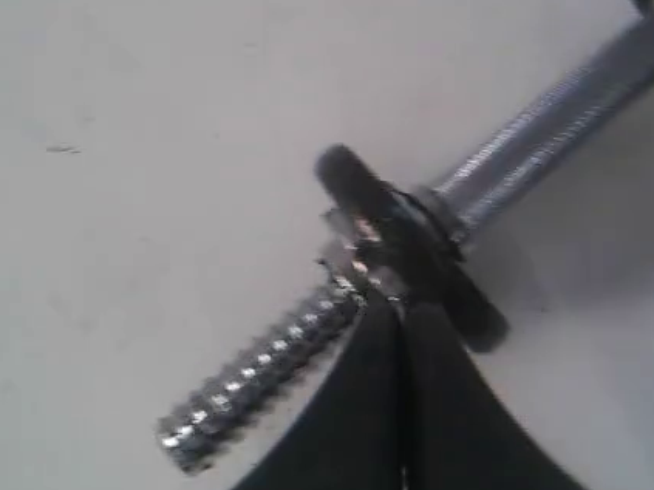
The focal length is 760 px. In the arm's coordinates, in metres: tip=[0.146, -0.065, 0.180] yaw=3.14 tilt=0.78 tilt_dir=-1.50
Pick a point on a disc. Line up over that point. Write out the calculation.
Disc: pixel (416, 262)
Going straight down, the gripper lands at: (426, 439)
Error right in the image ≈ 0.000 m
Error up in the image ≈ 0.044 m
Image right, in the arm's axes = (cos(yaw), sin(yaw)) = (cos(3.14), sin(3.14)) = (-1.000, 0.002)
Image up, in the arm's axes = (-sin(yaw), cos(yaw)) = (-0.002, -1.000)
Move = error right × image right + error up × image up = 0.000 × (-1.000, 0.002) + 0.044 × (-0.002, -1.000) = (0.000, -0.044) m
Target = tip + move = (0.146, -0.065) + (0.000, -0.044) = (0.146, -0.109) m
Distance to move = √(0.000² + (-0.044)²) = 0.044 m
Lined up before moving (within 0.02 m)? 0.044 ≥ 0.02, so no
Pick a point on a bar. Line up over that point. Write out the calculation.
Bar: pixel (549, 129)
Going straight down, the gripper lands at: (426, 439)
Error right in the image ≈ 0.047 m
Error up in the image ≈ 0.099 m
Image right, in the arm's axes = (cos(yaw), sin(yaw)) = (cos(3.14), sin(3.14)) = (-1.000, 0.002)
Image up, in the arm's axes = (-sin(yaw), cos(yaw)) = (-0.002, -1.000)
Move = error right × image right + error up × image up = 0.047 × (-1.000, 0.002) + 0.099 × (-0.002, -1.000) = (-0.047, -0.099) m
Target = tip + move = (0.146, -0.065) + (-0.047, -0.099) = (0.099, -0.164) m
Distance to move = √((-0.047)² + (-0.099)²) = 0.110 m
Lined up before moving (within 0.02 m)? 0.110 ≥ 0.02, so no
